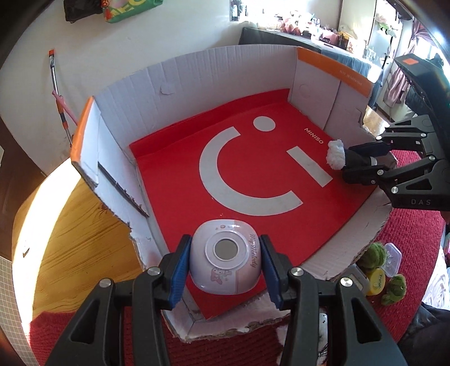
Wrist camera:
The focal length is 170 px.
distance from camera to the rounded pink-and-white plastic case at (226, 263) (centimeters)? It's about 9.1 centimeters away.
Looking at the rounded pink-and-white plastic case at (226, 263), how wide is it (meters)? Probably around 0.042 meters.
